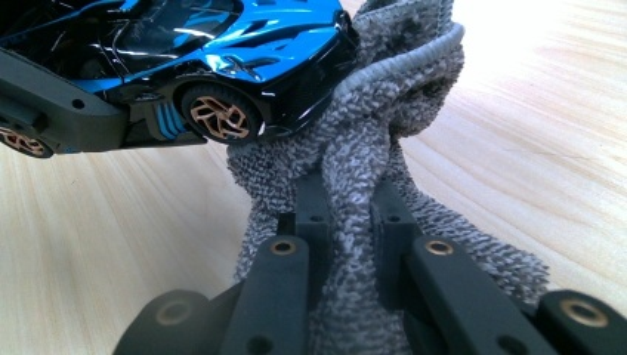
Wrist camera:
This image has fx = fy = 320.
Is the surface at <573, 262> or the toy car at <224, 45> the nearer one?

The toy car at <224, 45>.

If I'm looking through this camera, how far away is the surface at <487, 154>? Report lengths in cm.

About 18.7 cm.

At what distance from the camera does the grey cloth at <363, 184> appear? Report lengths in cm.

About 8.8 cm.

